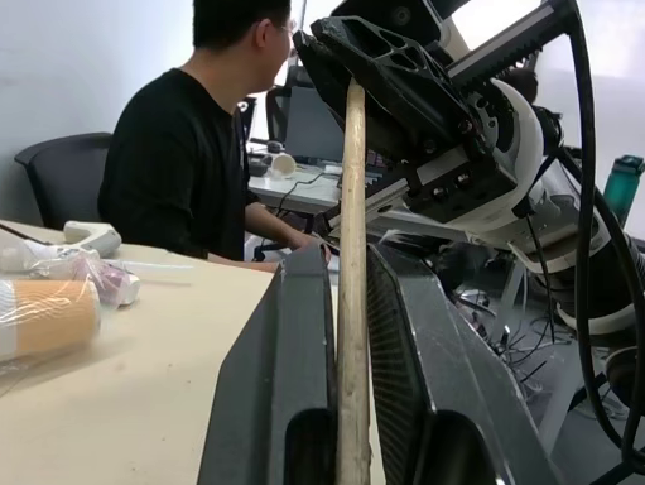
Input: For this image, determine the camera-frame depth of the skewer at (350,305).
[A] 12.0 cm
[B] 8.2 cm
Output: [B]
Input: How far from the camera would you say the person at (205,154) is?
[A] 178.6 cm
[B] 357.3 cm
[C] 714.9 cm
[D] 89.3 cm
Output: [D]
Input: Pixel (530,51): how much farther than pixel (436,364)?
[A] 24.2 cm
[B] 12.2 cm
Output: [B]
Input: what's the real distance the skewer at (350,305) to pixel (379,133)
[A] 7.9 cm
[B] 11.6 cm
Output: [B]
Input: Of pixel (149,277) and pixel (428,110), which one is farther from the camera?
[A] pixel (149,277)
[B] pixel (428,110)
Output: [A]
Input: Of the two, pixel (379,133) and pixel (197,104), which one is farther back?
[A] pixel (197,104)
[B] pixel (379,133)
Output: [A]
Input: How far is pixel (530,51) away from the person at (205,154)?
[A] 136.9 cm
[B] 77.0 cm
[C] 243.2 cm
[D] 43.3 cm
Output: [B]
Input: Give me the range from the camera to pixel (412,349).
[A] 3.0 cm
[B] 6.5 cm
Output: [B]
